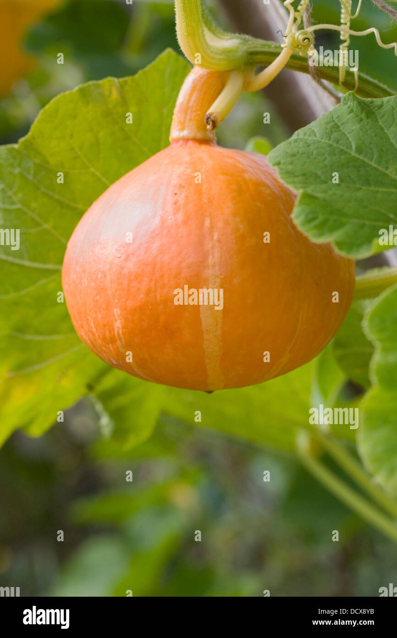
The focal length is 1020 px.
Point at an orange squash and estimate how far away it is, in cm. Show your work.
Position in the image: (202, 265)
Edge pixels: (118, 181), (300, 365)
Size in pixels = sqrt((300 - 118)^2 + (365 - 181)^2) = 259 px
Actual size: about 15.0 cm
Depth = focal length * actual size / size in pixels = 1020 * 15.0 / 259 = 59.1 cm
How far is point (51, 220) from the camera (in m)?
0.82
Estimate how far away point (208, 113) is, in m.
0.63
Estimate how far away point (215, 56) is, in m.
0.62
